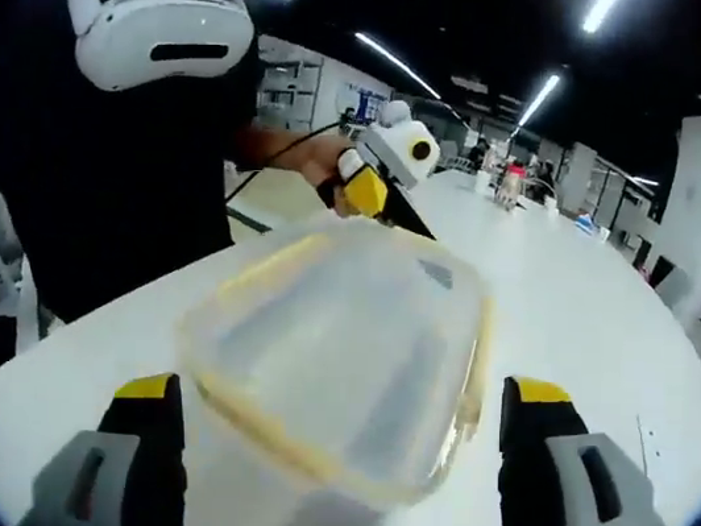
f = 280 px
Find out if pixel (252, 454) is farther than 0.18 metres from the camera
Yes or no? no
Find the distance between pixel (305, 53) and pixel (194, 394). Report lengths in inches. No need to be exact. Around 195 inches.
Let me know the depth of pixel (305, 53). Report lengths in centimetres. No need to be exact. Its depth is about 357 centimetres.
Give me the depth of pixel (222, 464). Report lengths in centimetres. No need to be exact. 12 centimetres.
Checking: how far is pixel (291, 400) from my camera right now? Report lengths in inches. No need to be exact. Maybe 7 inches.
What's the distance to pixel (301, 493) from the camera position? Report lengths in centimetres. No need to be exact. Pixel (301, 493) sits about 11 centimetres away.
